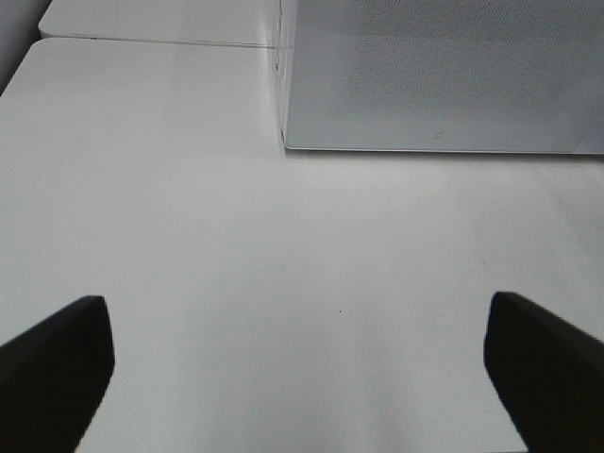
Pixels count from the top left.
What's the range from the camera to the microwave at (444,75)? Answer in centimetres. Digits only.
47.2
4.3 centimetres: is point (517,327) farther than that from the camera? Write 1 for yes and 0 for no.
1
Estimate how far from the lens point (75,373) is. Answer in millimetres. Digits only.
102
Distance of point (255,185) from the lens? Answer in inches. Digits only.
20.1
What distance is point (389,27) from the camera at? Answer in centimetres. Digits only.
43.0
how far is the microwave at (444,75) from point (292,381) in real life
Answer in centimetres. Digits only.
32.7
